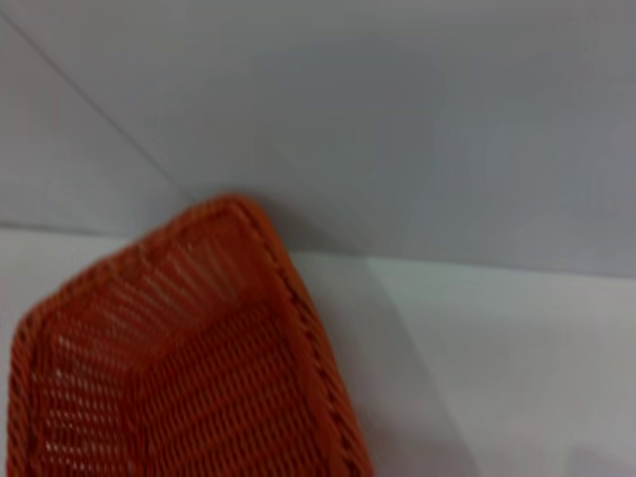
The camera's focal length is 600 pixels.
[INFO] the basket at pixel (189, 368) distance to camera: 46.6 cm
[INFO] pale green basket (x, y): Not in frame
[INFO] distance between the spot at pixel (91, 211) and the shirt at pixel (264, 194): Not in frame
